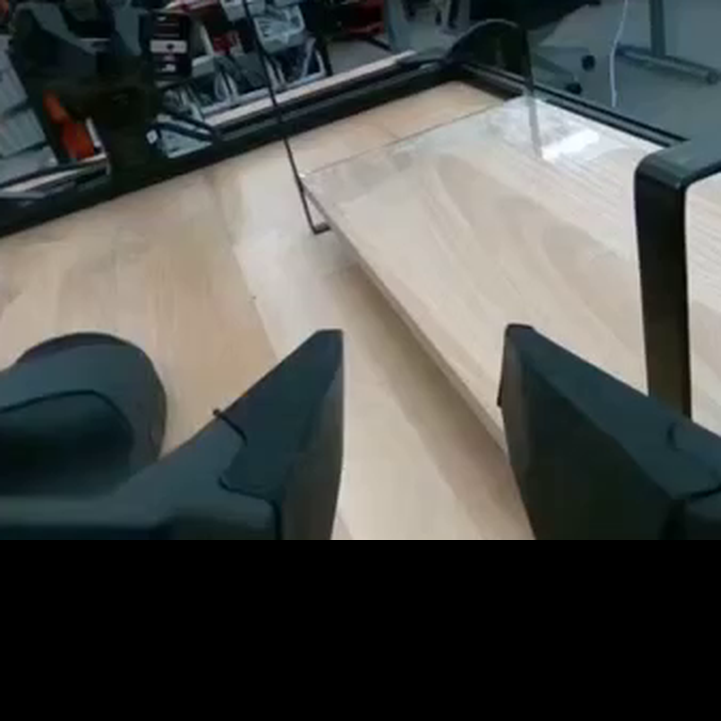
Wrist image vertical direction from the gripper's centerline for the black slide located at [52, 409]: down
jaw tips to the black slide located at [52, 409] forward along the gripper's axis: 18 cm
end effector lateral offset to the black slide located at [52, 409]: left 16 cm
